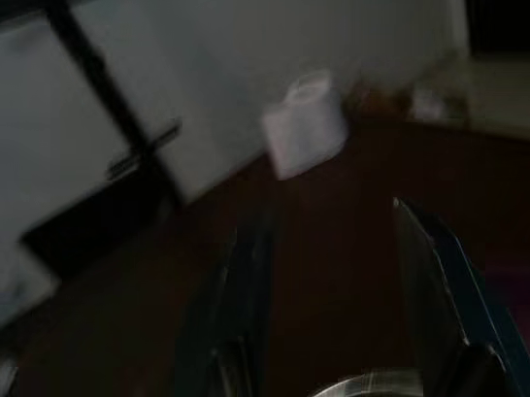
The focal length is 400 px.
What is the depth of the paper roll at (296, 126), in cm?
57.6
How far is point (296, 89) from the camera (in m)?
0.590
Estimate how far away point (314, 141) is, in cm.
55.4
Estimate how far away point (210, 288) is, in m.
0.078
